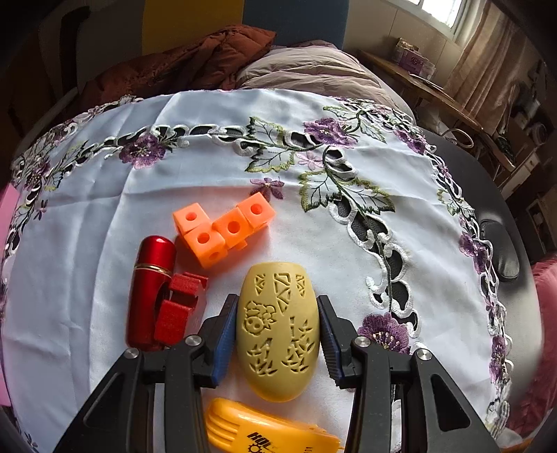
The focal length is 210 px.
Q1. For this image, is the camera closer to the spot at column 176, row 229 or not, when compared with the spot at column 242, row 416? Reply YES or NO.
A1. NO

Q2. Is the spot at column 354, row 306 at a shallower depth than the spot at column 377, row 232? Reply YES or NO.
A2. YES

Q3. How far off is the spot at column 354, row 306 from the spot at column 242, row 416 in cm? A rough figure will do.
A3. 10

